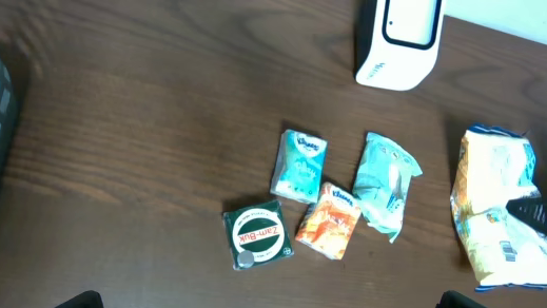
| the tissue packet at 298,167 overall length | 0.076 m. |
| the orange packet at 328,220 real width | 0.055 m. |
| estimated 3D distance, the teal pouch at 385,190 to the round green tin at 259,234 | 0.151 m. |
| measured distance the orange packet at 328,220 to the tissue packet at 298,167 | 0.067 m. |
